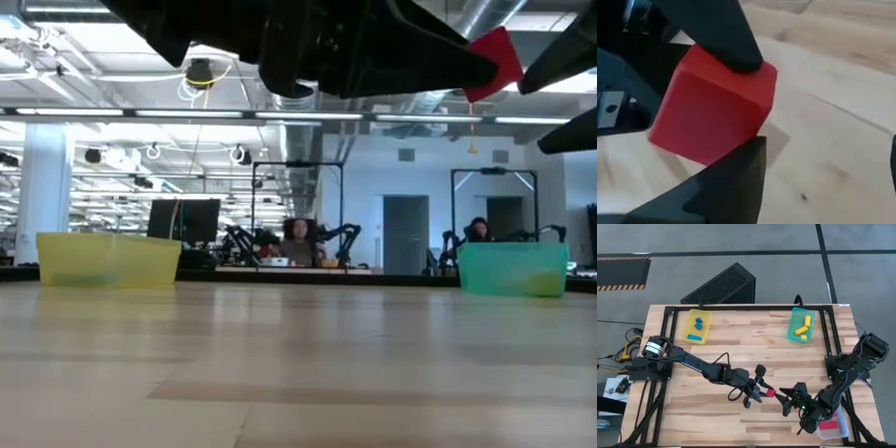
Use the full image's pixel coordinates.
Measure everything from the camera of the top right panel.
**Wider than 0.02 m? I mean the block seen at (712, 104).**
Yes

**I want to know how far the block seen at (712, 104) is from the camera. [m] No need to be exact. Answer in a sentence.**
The block seen at (712, 104) sits 0.10 m from the camera.

